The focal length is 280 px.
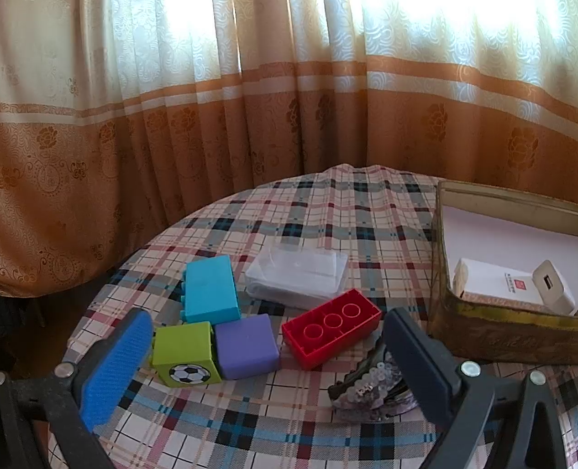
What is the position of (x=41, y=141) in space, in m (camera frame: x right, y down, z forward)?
(-0.809, -0.311, 0.609)

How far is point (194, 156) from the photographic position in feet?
2.688

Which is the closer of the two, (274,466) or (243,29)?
(274,466)

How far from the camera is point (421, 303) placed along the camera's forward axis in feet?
0.686

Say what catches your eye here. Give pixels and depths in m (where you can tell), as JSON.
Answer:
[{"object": "cyan block", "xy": [211, 289], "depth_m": 0.198}, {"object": "beaded hair clip", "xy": [371, 389], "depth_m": 0.124}, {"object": "red brick", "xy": [332, 327], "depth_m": 0.174}, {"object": "clear plastic box", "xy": [298, 275]}, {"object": "tin", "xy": [517, 329]}, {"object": "purple block", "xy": [246, 345], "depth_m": 0.168}]

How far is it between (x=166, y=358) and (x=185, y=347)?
14 mm

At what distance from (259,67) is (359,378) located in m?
0.586

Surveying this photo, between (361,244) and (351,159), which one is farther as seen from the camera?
(351,159)

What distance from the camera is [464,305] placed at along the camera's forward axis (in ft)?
0.460

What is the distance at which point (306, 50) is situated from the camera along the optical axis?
1.599 feet

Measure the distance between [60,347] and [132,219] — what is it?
0.662 meters

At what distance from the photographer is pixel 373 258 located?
265mm

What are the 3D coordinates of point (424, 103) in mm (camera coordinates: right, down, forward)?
(264, -247, 446)

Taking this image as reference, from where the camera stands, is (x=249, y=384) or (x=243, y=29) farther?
(x=243, y=29)

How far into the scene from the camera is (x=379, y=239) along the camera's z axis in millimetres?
291

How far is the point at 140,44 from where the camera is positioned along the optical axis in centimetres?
70.0

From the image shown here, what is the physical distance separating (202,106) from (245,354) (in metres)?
0.715

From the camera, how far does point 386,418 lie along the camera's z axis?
13.4 cm
